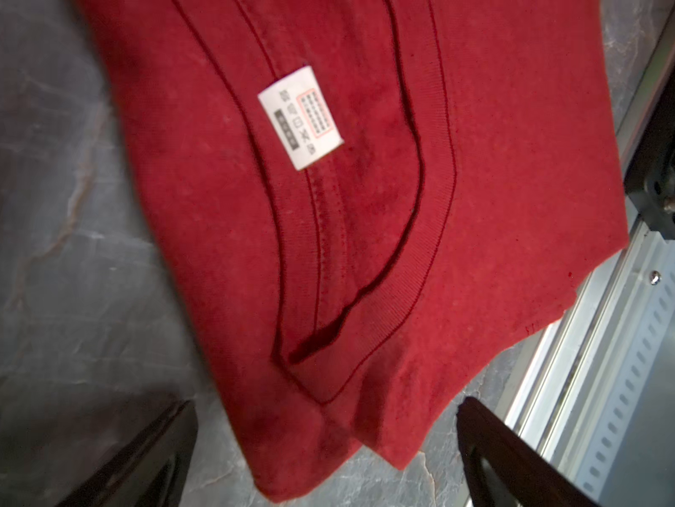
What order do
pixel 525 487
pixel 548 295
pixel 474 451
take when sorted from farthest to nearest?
pixel 548 295, pixel 474 451, pixel 525 487

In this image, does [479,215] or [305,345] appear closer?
[305,345]

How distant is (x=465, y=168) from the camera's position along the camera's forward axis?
125 millimetres

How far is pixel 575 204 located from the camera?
0.159m

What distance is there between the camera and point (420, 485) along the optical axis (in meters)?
0.151

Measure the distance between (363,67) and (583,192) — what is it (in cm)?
14.3

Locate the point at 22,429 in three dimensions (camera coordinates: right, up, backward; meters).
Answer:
(-0.096, -0.050, -0.082)

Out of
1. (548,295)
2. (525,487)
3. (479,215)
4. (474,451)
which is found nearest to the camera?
(525,487)

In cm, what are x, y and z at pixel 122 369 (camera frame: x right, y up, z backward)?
(-7.2, -3.6, -9.1)

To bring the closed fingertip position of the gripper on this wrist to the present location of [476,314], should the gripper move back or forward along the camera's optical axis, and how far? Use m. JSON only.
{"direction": "forward", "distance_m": 0.042}

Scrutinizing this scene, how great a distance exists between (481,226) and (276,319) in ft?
0.324

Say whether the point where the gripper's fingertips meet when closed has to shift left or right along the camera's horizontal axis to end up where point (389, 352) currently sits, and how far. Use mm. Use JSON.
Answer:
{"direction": "right", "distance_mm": 25}

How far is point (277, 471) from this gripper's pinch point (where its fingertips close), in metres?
0.030

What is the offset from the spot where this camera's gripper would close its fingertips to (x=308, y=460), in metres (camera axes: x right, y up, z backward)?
(-0.007, -0.023, -0.011)

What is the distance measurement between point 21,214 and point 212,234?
0.053 metres

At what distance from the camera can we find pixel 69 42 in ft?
0.258

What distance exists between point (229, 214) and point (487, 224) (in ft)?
0.369

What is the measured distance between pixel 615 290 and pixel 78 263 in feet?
1.001

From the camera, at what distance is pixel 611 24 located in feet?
0.595

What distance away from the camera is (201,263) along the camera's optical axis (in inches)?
3.44

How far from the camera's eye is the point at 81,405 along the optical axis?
0.287 ft

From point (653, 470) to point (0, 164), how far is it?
452mm

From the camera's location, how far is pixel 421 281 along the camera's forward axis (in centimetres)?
12.1

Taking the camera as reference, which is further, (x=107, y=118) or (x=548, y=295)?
(x=548, y=295)

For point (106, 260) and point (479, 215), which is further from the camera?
point (479, 215)

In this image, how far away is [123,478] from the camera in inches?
2.45

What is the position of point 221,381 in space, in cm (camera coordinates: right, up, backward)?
(-3.9, -4.0, -9.4)
